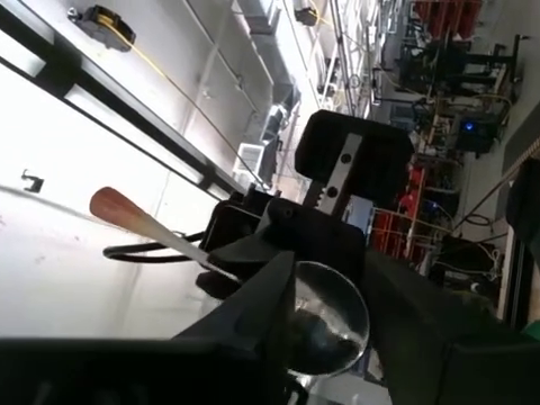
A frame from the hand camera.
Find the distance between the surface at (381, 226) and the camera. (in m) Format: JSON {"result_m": 4.035}
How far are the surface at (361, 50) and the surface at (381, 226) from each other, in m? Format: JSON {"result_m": 2.318}
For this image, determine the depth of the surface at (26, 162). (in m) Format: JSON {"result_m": 2.035}
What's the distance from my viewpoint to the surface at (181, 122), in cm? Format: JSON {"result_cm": 305.1}
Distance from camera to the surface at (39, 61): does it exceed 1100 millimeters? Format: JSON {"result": true}
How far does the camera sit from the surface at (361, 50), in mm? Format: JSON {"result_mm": 4609}
